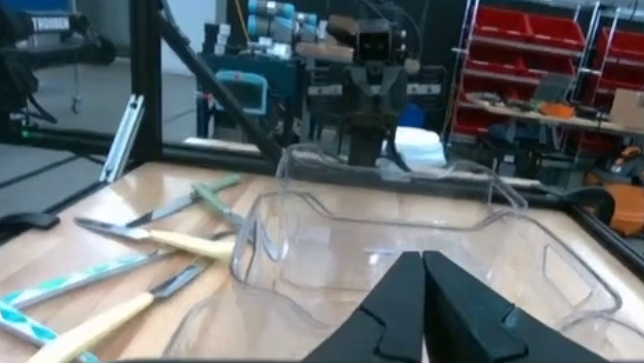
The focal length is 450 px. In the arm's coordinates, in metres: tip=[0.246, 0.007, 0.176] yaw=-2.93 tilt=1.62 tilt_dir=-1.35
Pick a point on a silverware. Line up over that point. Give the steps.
Silverware: at (88, 276)
Going straight down, the gripper lands: below the picture
Gap right in the picture ≈ -0.250 m
Gap up in the picture ≈ 0.254 m
Picture right, in the arm's axes = (cos(yaw), sin(yaw)) = (cos(-2.93), sin(-2.93)) = (-0.978, -0.210)
Picture up, in the arm's axes = (-sin(yaw), cos(yaw)) = (0.210, -0.978)
Move = gap right * picture right + gap up * picture up = -0.250 * (-0.978, -0.210) + 0.254 * (0.210, -0.978) = (0.298, -0.196) m
Target = tip + move = (0.246, 0.007) + (0.298, -0.196) = (0.544, -0.189) m
Length of the move = sqrt(0.298^2 + (-0.196)^2) = 0.357 m
Lined up already (within 0.02 m)? 0.357 >= 0.02, so no
